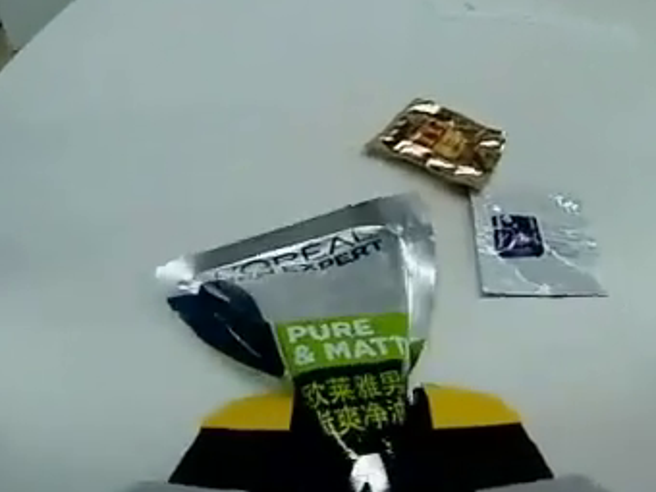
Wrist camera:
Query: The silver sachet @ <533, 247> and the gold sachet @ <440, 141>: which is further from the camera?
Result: the gold sachet
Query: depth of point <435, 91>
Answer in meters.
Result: 0.242 m
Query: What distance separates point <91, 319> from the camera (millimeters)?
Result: 143 mm
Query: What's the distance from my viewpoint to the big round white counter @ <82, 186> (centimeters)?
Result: 18.7 cm
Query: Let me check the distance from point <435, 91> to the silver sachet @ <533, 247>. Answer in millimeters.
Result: 128 mm
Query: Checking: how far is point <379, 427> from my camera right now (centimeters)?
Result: 9.9 cm
